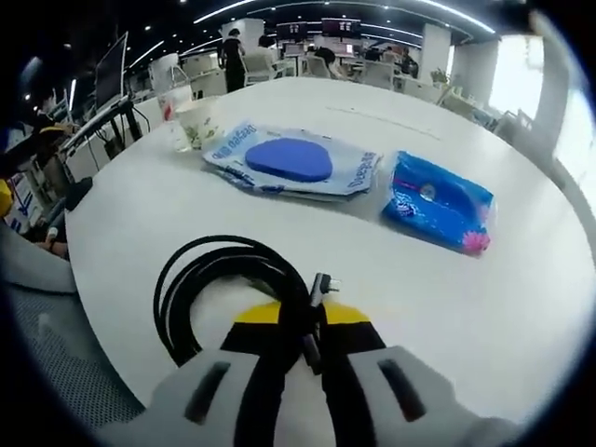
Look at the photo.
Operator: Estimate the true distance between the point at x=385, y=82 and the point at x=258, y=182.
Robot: 307.6 cm
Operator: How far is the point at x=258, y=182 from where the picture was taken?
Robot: 20.7 cm
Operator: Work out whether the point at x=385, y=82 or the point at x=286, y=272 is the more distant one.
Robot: the point at x=385, y=82
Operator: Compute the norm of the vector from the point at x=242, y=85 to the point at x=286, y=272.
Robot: 368.4 cm
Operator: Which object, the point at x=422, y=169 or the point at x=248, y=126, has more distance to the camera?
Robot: the point at x=248, y=126
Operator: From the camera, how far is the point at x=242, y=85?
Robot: 274.7 cm
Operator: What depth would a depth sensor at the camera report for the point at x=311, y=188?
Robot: 18.6 cm
